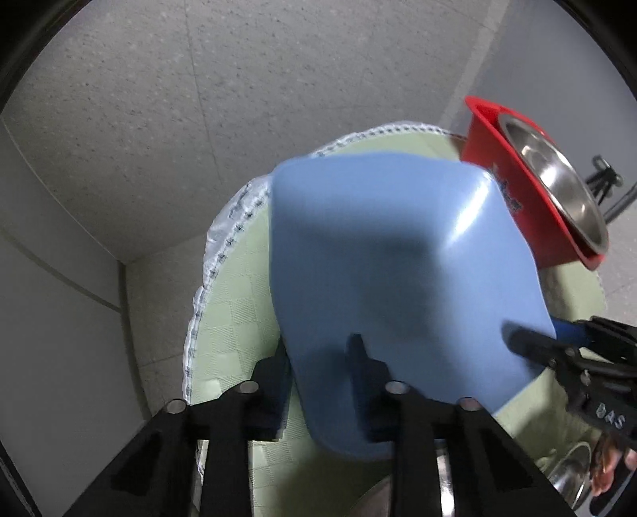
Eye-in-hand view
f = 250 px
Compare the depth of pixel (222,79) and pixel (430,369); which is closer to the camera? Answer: Going with pixel (430,369).
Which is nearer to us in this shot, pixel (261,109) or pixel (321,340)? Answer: I'd say pixel (321,340).
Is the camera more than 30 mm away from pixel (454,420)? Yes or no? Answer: yes
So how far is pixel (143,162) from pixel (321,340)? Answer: Just about 764 mm.
